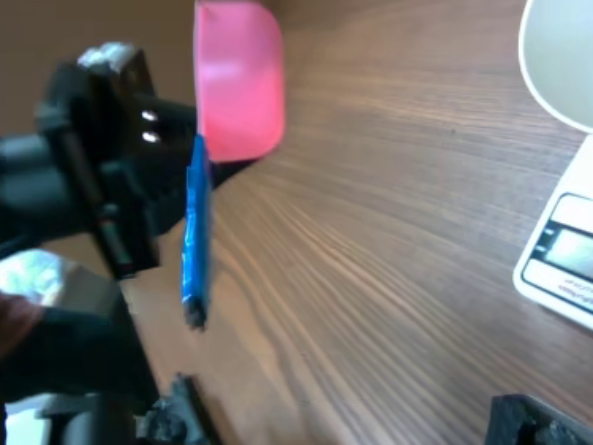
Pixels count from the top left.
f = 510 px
Is the distance from the camera to the spot at pixel <413, 94> greater than the distance to the spot at pixel <470, 154>? True or false? -> true
Let me know the depth of the spot at pixel <299, 144>. Answer in centimeters. Leave out the unit. -> 61
Next, the distance between the spot at pixel <413, 94> and the spot at pixel <364, 235>. Answer in centimeters. Leave out the unit. -> 14
How far away from the viewer does the spot at pixel <193, 92> sit in centimeters? Leave out the unit. -> 88
Estimate depth: the spot at pixel <576, 417>. Answer in centimeters. Leave out the unit. -> 27
